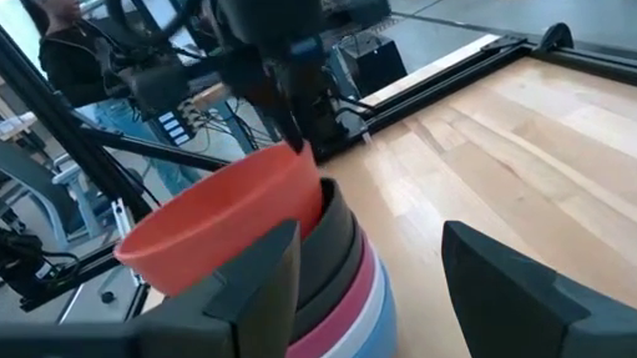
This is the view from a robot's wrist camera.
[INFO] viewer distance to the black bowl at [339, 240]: 0.261 m
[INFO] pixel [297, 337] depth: 0.247 m
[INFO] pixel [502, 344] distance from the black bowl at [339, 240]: 0.188 m
